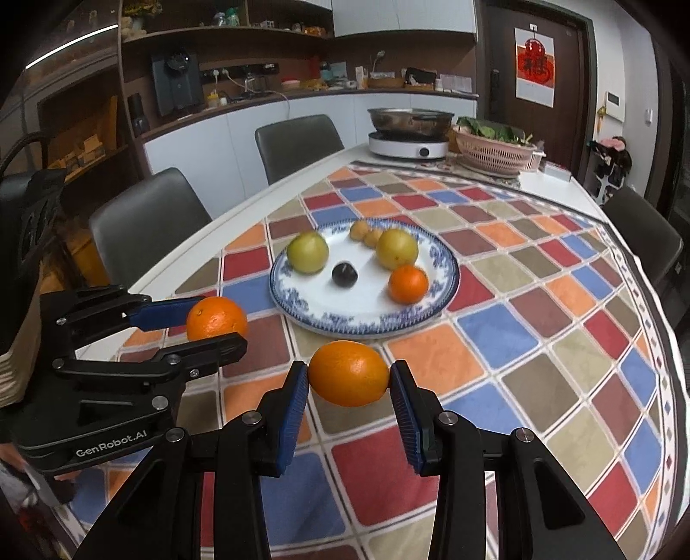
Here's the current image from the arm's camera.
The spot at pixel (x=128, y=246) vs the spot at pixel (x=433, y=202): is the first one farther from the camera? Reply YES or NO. YES
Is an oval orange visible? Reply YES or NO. YES
